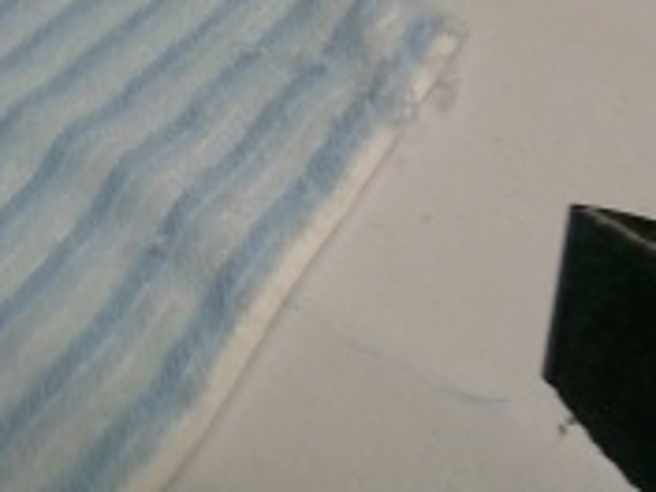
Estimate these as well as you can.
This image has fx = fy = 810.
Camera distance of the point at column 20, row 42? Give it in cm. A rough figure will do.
Roughly 23 centimetres
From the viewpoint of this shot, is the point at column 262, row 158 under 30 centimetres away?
Yes
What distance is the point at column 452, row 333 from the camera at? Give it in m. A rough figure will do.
Roughly 0.19 metres
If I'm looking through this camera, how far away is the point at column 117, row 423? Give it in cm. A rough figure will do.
Roughly 16 centimetres
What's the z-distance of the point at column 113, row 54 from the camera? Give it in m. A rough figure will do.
Roughly 0.23 metres
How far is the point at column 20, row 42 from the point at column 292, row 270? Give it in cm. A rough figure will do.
Roughly 11 centimetres
